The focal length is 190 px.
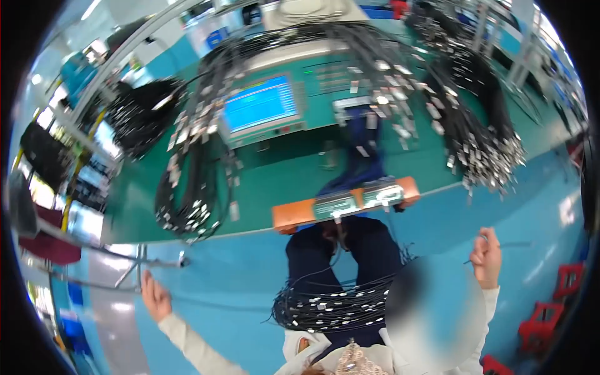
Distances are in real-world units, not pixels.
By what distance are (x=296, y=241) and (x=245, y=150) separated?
1.009 feet

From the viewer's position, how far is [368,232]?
56.7cm

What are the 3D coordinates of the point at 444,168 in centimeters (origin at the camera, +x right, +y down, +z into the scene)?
(36.6, -4.5, 40.1)

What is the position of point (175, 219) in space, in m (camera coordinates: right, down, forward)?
(-0.380, 0.102, 0.473)

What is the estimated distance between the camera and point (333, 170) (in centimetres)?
45.7

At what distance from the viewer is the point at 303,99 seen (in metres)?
0.36

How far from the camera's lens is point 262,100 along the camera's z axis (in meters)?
0.35

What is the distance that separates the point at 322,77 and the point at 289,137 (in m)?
0.23

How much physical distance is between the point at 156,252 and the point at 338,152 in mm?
1352

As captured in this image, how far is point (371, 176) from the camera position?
0.42 m

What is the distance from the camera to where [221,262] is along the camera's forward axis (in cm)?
138.8

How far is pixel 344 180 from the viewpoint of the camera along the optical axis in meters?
0.43

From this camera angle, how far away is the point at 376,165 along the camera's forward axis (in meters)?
0.42

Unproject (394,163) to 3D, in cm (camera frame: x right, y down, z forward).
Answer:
(21.7, -5.2, 41.8)

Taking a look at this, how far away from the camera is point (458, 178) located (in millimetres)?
385

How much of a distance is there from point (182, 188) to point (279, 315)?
1.615 ft
